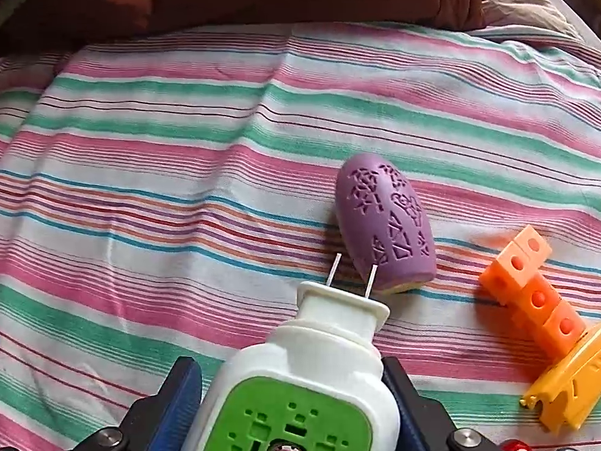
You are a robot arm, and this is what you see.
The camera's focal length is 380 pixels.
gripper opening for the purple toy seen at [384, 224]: 1.5 inches
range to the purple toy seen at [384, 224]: 6.3 inches
